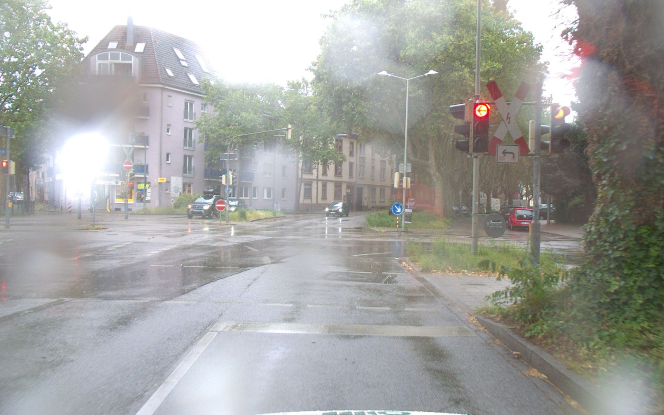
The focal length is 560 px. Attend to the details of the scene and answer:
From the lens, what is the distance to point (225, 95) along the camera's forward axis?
58.9 m

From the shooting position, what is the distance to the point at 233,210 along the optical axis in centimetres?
3747

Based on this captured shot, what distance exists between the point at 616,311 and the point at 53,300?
7.30 metres

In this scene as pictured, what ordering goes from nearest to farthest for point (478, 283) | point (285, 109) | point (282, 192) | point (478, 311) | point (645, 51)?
point (645, 51)
point (478, 311)
point (478, 283)
point (285, 109)
point (282, 192)

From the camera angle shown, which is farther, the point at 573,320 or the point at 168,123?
the point at 168,123

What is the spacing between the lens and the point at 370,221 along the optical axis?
3550 centimetres

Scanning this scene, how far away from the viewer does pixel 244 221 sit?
37.0 metres

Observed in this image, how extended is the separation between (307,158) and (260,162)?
6.30 meters

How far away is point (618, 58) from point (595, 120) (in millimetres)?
636

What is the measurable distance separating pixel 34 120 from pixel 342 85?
20.0 m

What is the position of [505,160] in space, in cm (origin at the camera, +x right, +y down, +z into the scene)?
(293, -73, 973)

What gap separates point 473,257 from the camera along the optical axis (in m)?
12.5

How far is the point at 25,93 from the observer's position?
3651 cm

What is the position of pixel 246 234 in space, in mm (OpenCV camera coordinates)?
(-5355, 1704, 32715)

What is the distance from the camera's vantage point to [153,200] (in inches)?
2186

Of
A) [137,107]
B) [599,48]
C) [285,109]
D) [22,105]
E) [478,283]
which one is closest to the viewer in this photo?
[599,48]

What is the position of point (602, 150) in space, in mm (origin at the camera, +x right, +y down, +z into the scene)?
(2725, -525, 5744)

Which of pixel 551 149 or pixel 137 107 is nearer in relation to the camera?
pixel 551 149

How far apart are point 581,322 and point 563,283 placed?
2.20 ft

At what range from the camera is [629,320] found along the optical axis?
5.24 meters

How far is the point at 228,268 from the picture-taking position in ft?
107

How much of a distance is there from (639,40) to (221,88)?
179 ft

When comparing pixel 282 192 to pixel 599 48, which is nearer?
pixel 599 48
